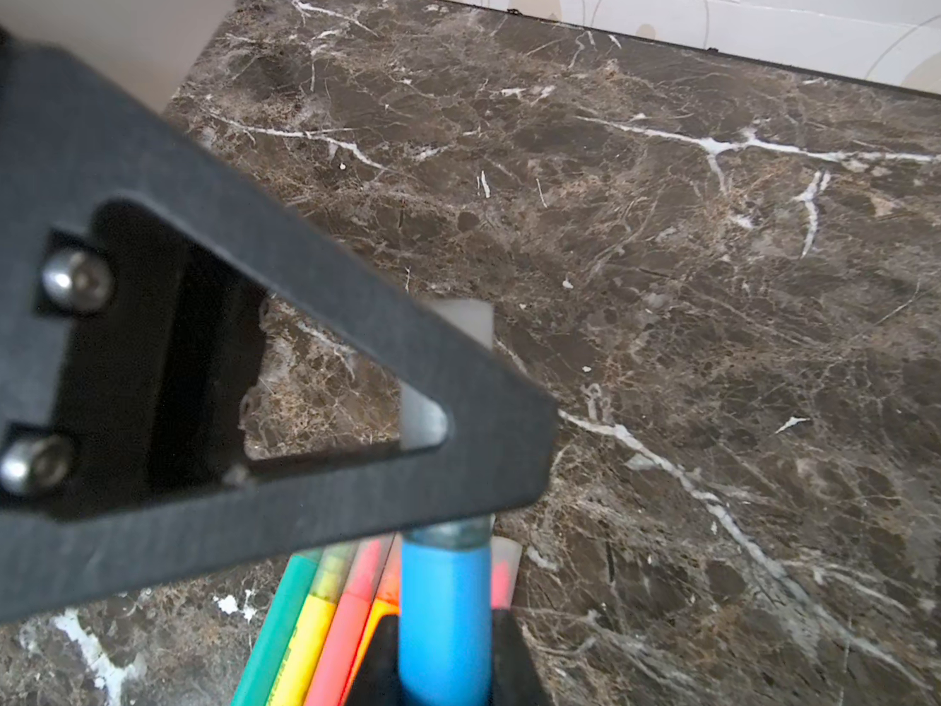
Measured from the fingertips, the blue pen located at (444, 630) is 2.3cm away.
